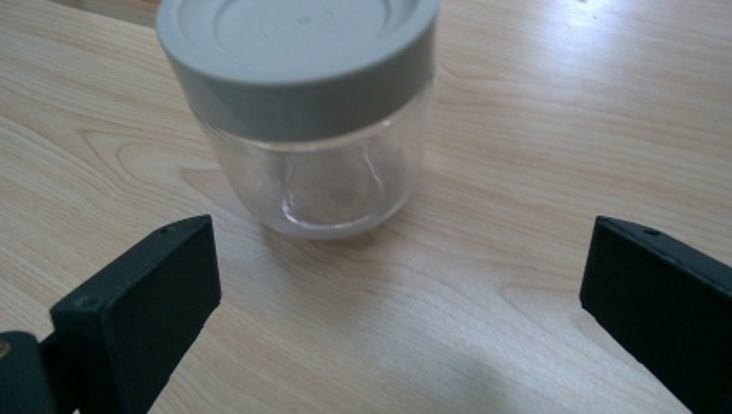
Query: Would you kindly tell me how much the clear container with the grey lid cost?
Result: I can't tell from the photo
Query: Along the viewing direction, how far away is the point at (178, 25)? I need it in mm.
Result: approx. 100 mm
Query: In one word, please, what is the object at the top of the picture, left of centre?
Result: Jar
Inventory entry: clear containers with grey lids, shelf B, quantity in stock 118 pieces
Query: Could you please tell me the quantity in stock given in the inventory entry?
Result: The quantity in stock is 118 pieces.
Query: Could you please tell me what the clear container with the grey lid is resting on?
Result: On a wood-grain surface
